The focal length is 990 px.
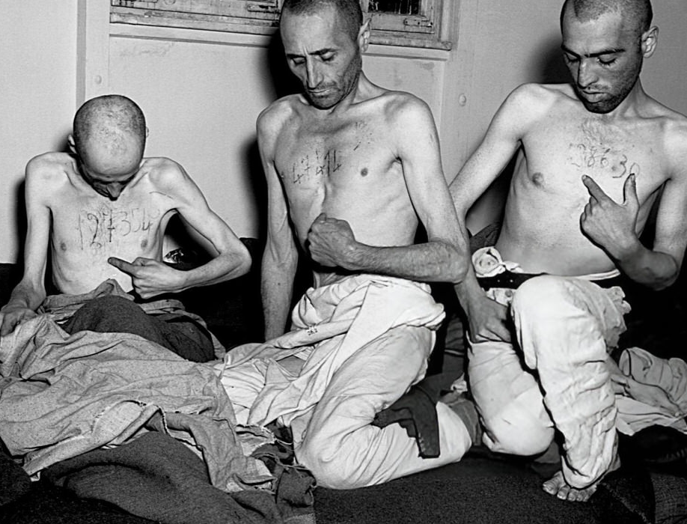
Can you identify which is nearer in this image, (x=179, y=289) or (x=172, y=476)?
(x=172, y=476)

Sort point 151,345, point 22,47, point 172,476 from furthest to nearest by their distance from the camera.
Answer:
point 22,47
point 151,345
point 172,476

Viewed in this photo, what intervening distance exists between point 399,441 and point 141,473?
28.7 inches

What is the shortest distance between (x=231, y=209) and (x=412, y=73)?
107 centimetres

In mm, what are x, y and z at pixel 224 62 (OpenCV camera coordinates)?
(-519, -873, 4311)

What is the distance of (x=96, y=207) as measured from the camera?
10.8 ft

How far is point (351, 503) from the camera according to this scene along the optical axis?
8.35 ft

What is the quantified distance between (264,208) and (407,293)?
169 cm

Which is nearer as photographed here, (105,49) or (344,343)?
(344,343)

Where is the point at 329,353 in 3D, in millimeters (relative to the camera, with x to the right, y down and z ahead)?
(-41, 267, 2897)

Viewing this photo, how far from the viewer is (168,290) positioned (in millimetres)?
3211

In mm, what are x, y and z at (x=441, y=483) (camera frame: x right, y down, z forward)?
(265, 599, 2706)

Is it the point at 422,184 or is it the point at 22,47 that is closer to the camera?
the point at 422,184

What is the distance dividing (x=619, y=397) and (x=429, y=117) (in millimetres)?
1038

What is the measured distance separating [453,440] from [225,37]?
2200 millimetres

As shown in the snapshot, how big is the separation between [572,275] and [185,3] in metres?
2.06

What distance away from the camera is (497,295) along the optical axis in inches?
123

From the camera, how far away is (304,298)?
10.4ft

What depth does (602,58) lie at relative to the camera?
3.01 metres

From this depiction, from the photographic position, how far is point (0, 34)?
13.0 ft

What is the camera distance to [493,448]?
2.89 metres

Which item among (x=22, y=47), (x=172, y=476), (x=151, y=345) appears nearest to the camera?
(x=172, y=476)

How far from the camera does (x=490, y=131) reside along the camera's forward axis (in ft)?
10.8
